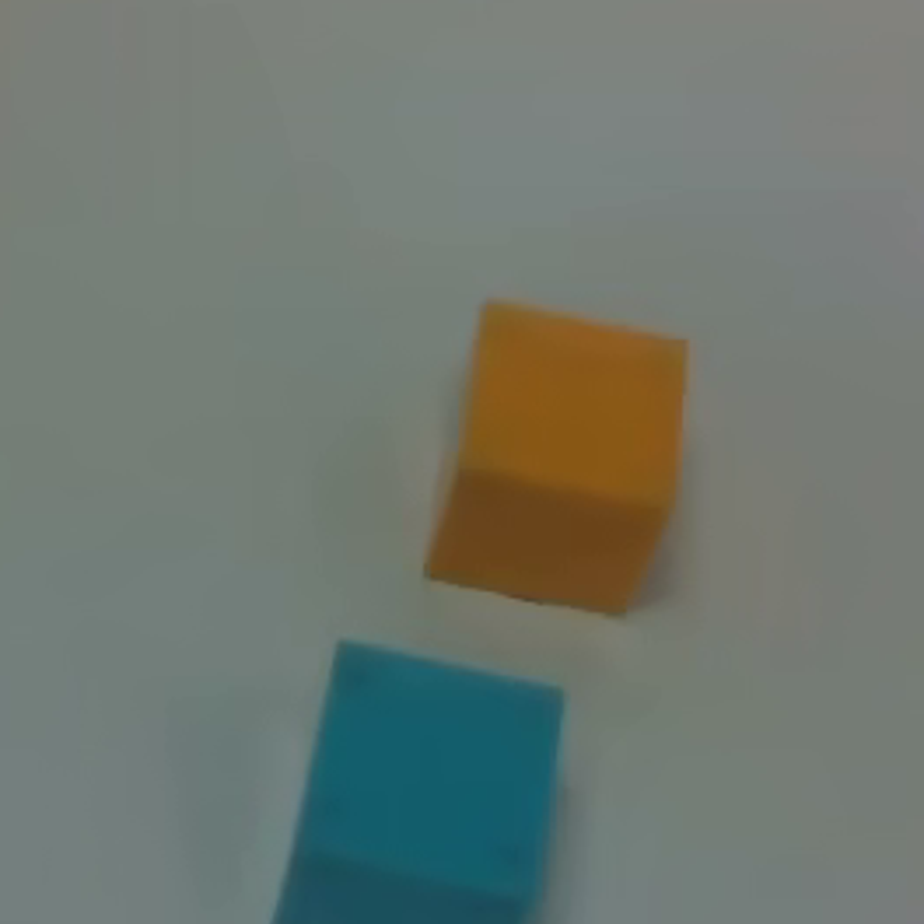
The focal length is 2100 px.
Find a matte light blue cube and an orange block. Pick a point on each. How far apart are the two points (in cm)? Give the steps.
Matte light blue cube: at (418, 866), depth ≈ 34.3 cm
Orange block: at (565, 470), depth ≈ 38.3 cm
Offset across the image ≈ 7.4 cm
Depth offset = 38.3 - 34.3 = 4.0 cm
Total distance = √(offset across the image² + depth offset²) = √(7.4² + 4.0²) = 8.4 cm
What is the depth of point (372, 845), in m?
0.343
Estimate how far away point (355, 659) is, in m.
0.358
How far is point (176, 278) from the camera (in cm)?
45.3
